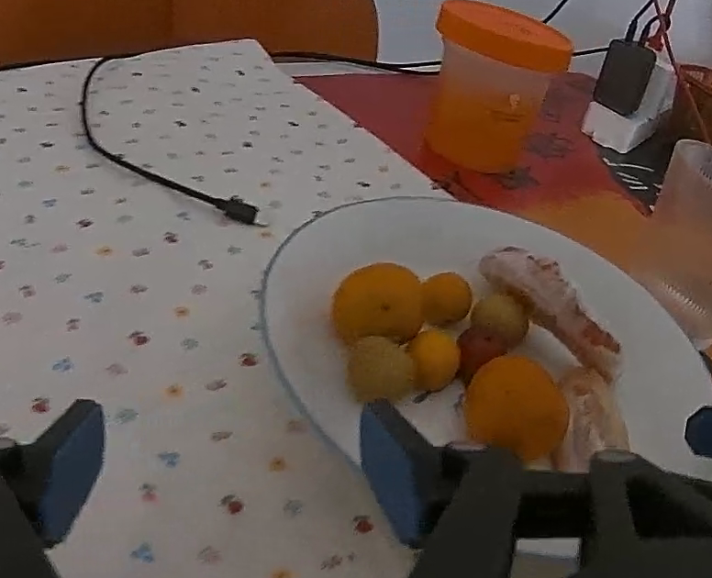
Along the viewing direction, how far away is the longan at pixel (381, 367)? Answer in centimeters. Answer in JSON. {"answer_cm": 25.4}
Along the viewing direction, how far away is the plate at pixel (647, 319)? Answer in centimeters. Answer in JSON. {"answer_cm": 31.3}
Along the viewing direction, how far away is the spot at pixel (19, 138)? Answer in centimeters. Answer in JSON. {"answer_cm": 36.6}
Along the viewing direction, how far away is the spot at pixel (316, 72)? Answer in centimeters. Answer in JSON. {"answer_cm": 57.5}
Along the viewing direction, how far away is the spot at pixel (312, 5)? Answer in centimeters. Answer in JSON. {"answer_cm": 72.9}
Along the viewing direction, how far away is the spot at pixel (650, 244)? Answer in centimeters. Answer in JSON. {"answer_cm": 36.3}
